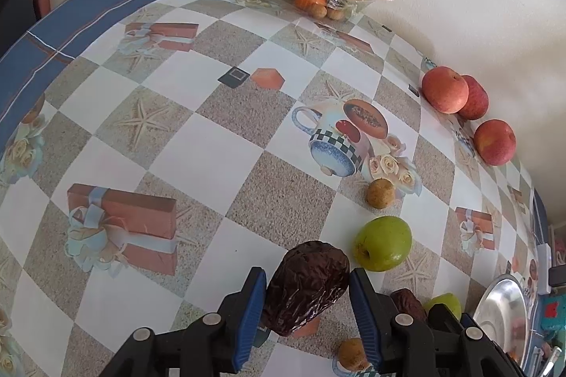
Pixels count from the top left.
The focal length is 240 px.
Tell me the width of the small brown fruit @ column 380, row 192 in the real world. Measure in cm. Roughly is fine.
It's about 2 centimetres across.
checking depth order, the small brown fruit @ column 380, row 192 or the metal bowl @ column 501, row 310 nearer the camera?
It looks like the small brown fruit is nearer.
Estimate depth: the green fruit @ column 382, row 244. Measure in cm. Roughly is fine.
I'd estimate 15 centimetres.
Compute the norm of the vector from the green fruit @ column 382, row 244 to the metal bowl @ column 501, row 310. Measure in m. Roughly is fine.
Around 0.27 metres, point to point.
